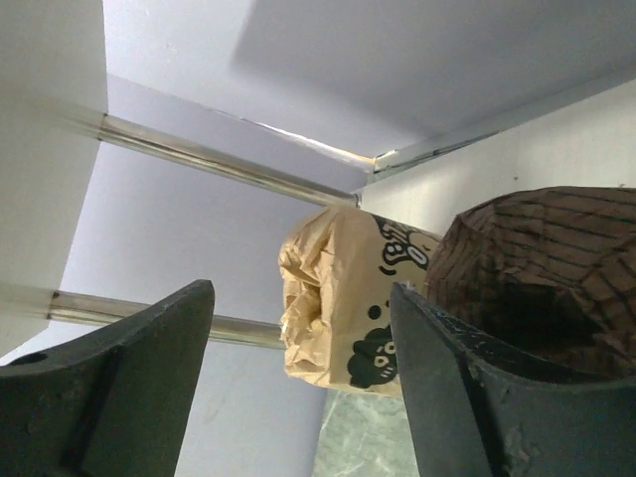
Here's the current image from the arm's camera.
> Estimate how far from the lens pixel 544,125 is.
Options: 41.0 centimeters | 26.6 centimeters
26.6 centimeters
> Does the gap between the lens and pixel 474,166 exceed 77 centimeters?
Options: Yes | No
No
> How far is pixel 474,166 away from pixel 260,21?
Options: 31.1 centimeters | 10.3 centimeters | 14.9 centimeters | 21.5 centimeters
21.5 centimeters
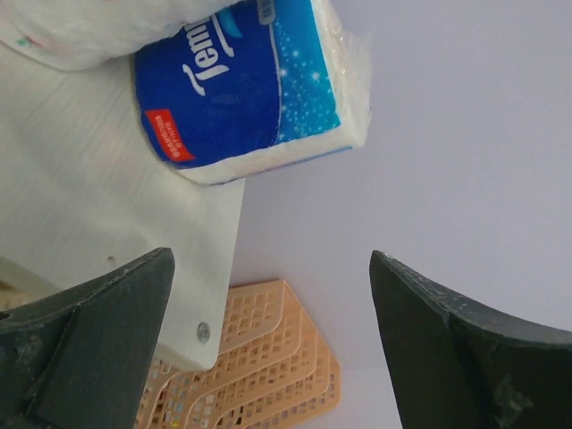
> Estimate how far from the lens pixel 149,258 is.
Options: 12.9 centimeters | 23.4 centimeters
12.9 centimeters
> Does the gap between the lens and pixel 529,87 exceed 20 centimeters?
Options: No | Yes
Yes
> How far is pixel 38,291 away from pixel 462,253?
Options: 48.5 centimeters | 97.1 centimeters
48.5 centimeters
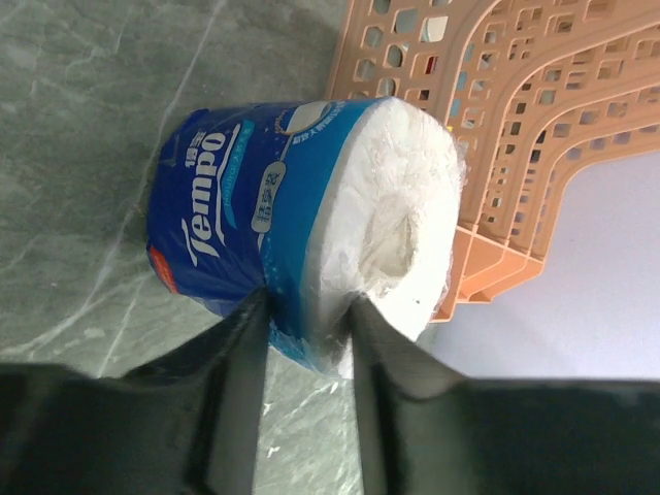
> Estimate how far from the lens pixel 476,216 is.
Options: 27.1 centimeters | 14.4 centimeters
27.1 centimeters
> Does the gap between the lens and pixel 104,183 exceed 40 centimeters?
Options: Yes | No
No
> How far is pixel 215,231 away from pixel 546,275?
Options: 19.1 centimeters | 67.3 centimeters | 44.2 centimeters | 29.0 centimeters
44.2 centimeters
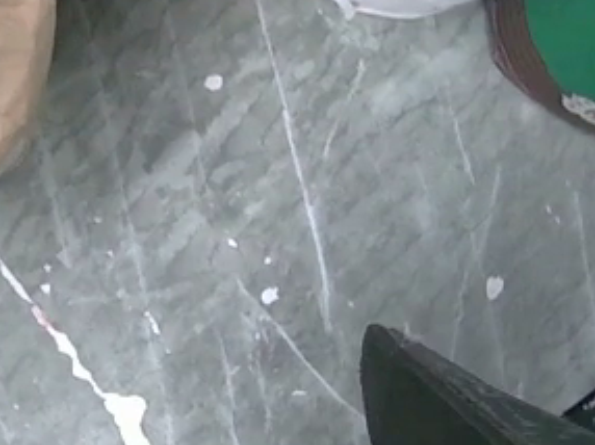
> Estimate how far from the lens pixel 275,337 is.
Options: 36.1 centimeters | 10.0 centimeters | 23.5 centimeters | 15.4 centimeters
36.1 centimeters
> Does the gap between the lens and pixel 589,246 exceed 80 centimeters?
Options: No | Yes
No
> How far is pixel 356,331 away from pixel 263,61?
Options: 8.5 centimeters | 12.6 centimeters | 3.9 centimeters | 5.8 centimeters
12.6 centimeters
